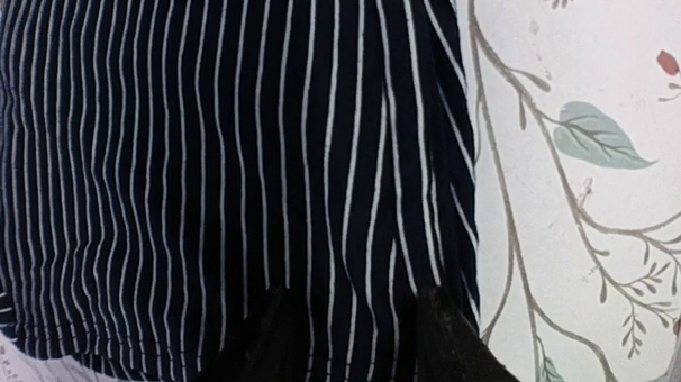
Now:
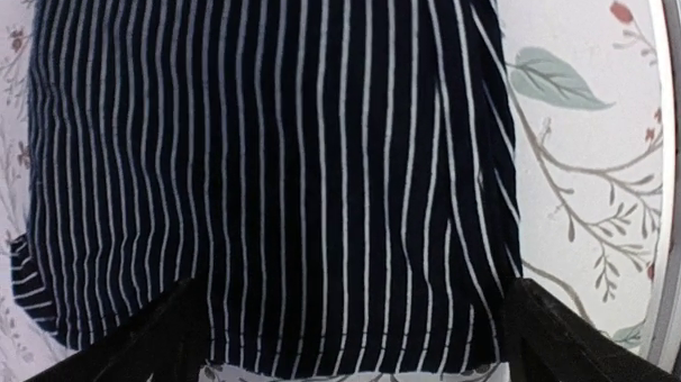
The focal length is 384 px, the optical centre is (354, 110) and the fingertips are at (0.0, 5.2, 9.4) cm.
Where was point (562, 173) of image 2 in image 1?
[599, 235]
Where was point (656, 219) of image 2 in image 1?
out of view
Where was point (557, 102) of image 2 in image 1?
[600, 162]
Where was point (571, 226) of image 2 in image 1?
[604, 287]
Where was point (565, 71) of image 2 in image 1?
[610, 128]
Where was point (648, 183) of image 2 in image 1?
out of view
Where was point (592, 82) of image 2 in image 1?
[636, 139]
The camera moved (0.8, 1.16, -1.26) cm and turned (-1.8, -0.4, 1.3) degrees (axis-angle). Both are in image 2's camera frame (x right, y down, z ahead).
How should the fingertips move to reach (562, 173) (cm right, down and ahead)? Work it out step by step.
Same point in image 1: (599, 235)
Lens distortion: too large to triangulate
Depth by eye ≈ 10.0 cm
Right of the camera ≈ 6.1 cm
Down from the camera ≈ 1.9 cm
From the fingertips = (right, down, depth) − fingertips = (6.1, 1.9, 10.0) − (0.0, 5.2, 9.4) = (6.1, -3.3, 0.6) cm
Between the fingers? no
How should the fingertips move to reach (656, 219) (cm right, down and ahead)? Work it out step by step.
Same point in image 1: out of view, so can't triangulate
Depth by eye ≈ 9.4 cm
Right of the camera ≈ 9.8 cm
Down from the camera ≈ 3.5 cm
From the fingertips = (right, down, depth) − fingertips = (9.8, 3.5, 9.4) − (0.0, 5.2, 9.4) = (9.8, -1.7, 0.0) cm
Between the fingers? no
